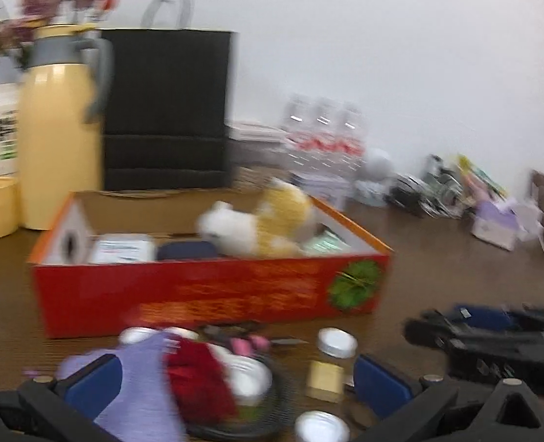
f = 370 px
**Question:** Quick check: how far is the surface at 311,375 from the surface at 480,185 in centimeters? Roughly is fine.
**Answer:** Straight line: 87 centimeters.

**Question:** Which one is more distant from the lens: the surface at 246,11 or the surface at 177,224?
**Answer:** My answer is the surface at 246,11.

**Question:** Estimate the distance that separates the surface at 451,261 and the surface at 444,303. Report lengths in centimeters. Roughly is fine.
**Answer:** My estimate is 17 centimeters.

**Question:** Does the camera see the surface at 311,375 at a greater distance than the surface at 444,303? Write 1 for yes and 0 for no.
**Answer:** 0

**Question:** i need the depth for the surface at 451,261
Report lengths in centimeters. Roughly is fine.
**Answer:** Roughly 56 centimeters.

